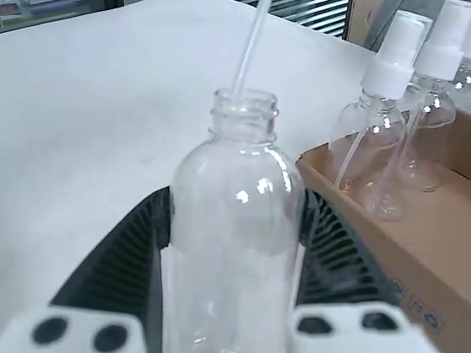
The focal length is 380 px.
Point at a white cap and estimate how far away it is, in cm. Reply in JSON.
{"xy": [389, 74], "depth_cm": 20.2}
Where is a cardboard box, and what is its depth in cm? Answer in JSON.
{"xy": [437, 255], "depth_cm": 26.1}
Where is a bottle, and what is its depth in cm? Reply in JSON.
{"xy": [368, 134], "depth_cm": 22.6}
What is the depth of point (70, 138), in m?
0.36
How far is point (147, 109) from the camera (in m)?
0.41
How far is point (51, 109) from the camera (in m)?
0.40
